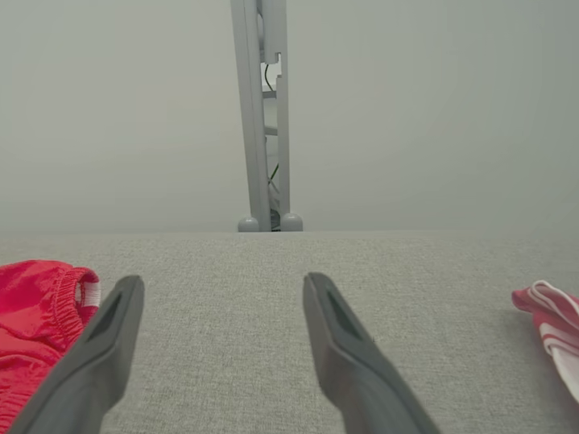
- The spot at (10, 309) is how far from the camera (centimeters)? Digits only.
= 25.9
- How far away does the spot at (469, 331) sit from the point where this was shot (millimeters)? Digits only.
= 263
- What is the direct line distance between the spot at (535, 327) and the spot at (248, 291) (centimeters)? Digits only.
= 17.9
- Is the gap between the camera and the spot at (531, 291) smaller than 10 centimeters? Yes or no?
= No.
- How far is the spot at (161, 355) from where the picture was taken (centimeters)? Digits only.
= 23.4
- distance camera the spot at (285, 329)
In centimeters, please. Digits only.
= 25.9
